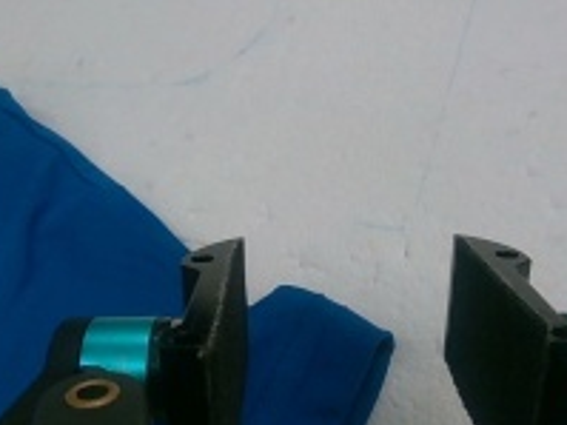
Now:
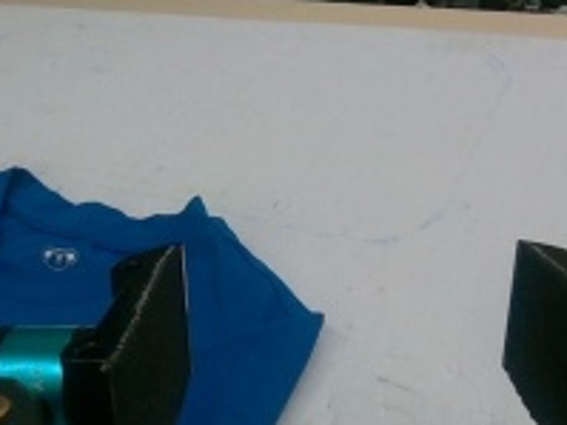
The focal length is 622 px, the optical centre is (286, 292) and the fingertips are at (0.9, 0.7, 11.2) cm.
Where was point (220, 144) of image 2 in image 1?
[24, 7]
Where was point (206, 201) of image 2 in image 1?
out of view
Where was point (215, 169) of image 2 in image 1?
[17, 38]
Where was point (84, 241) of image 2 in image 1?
out of view
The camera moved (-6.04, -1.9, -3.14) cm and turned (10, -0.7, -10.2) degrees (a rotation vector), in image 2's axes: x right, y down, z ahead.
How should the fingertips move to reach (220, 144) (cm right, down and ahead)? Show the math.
Match in image 1: (24, 7)
Lens distortion: small
With the camera's turn undone = (24, 7) rotated by (-10, 0.7, 10.2) degrees = (91, 93)
Shift in x = 91 − 220 = -129 px
Pixels from centre = 91 − 286 = -195 px
Depth = (focal length × move right − pixels from centre × move ahead) ÷ shift = (622 × (-6.04) − (-195) × (-3.14)) ÷ (-129) = (-3756.88 − 612.3) ÷ (-129) = -4369.18 ÷ (-129) = 33.9 cm
Right of the camera = (x − centre x) × depth ÷ focal length = (220 − 286) × 33.9 ÷ 622 = -3.6 cm
Down from the camera = (y − centre y) × depth ÷ focal length = (144 − 292) × 33.9 ÷ 622 = -8.1 cm
Offset = (right, down, depth) − fingertips = (-3.6, -8.1, 33.9) − (0.9, 0.7, 11.2) = (-4.5, -8.8, 22.7) cm
Between the fingers? no
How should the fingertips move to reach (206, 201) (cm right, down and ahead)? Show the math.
Match in image 1: out of view, so can't triangulate
Depth by eye ≈ 30.3 cm
Right of the camera = (x − centre x) × depth ÷ focal length = (206 − 286) × 30.3 ÷ 622 = -3.9 cm
Down from the camera = (y − centre y) × depth ÷ focal length = (201 − 292) × 30.3 ÷ 622 = -4.4 cm
Offset = (right, down, depth) − fingertips = (-3.9, -4.4, 30.3) − (0.9, 0.7, 11.2) = (-4.8, -5.1, 19.1) cm
Between the fingers? no
